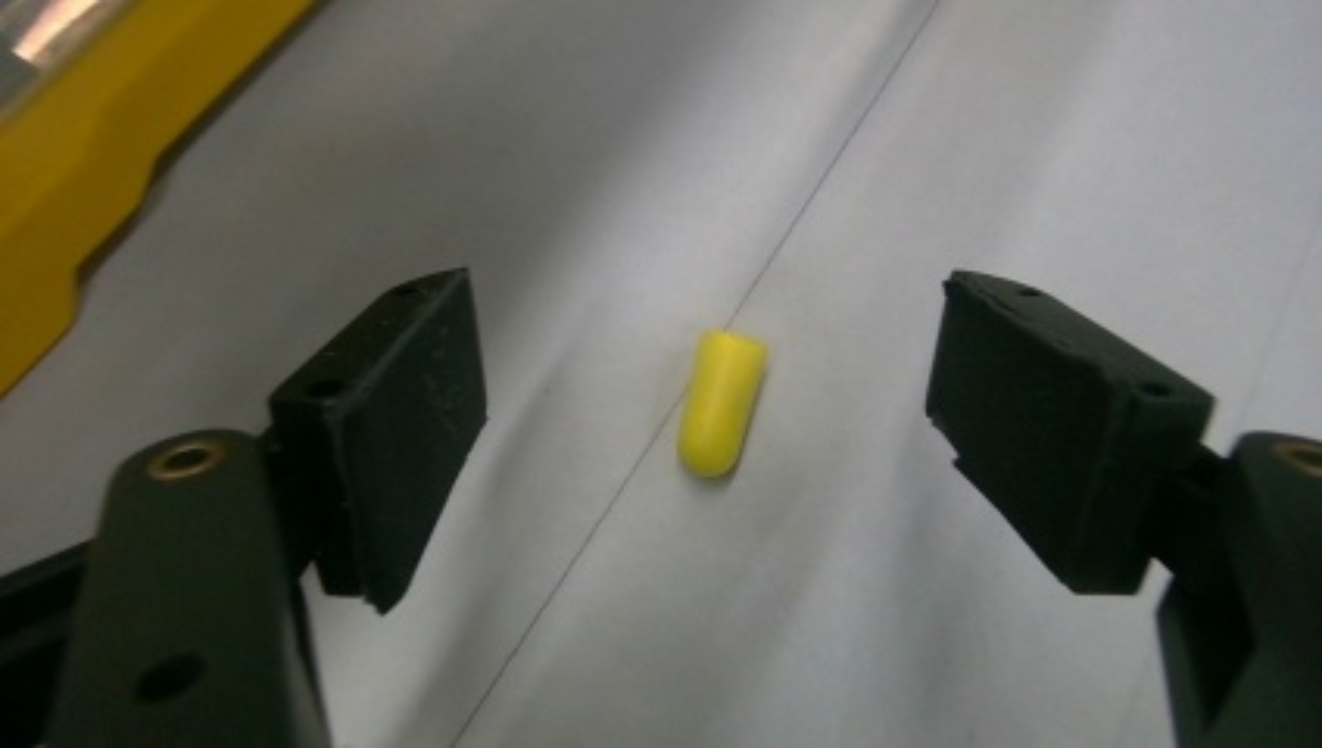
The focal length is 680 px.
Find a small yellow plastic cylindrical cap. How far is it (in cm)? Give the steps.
Pixel: (721, 403)
Endpoints: (700, 479), (738, 334)
Size in the image = sqrt((738 - 700)^2 + (479 - 334)^2) = 150 px
Real size ≈ 2.6 cm
Distance from the camera = focal length * real size / size in the image = 680 * 2.6 / 150 = 11.8 cm
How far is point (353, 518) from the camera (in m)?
0.07
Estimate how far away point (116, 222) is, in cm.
12.3
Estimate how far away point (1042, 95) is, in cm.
15.0
